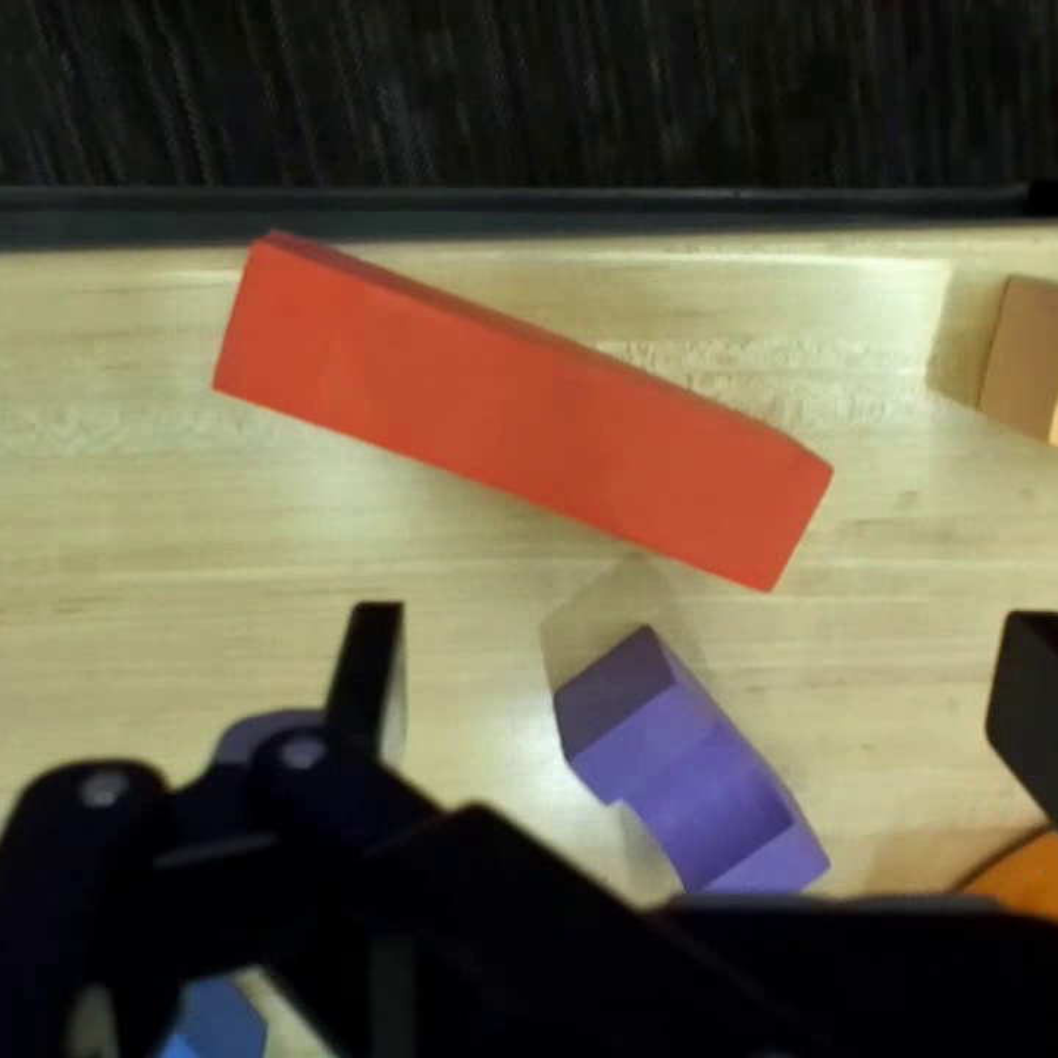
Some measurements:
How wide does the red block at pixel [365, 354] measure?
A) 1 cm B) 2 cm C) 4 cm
C)
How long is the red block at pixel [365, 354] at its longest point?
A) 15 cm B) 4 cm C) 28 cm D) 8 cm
A)
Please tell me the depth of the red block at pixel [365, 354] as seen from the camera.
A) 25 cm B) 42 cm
A)
